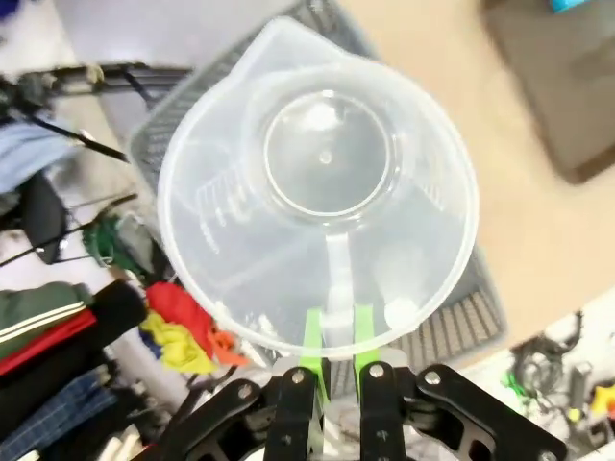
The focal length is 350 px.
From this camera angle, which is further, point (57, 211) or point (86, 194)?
point (86, 194)

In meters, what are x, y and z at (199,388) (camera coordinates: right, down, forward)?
(-0.626, 0.859, 1.770)

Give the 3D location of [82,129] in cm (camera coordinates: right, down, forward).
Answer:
(-125.8, -58.8, 157.2)

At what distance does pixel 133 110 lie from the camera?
4.863 ft

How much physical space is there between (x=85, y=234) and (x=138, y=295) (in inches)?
20.08

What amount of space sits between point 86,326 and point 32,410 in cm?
39.4

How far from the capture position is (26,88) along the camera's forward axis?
0.610 m

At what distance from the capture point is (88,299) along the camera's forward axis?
1.031 metres

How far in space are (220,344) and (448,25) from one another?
151.4 cm

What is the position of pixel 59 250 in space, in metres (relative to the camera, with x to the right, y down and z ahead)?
(-1.232, 0.070, 1.398)

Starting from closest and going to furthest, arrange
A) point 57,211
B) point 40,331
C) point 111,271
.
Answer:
point 40,331 < point 57,211 < point 111,271

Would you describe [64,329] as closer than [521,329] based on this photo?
No

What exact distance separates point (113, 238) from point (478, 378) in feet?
5.393

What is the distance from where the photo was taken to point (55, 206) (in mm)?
1259

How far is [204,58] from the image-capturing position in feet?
4.376

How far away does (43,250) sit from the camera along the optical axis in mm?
1392

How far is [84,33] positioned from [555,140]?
2.115 m

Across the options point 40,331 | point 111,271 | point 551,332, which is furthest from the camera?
point 111,271

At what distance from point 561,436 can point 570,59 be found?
3.028ft

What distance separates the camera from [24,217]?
4.465ft

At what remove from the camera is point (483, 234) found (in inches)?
17.97

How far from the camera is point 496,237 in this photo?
0.453 meters

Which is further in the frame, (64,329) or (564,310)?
(64,329)
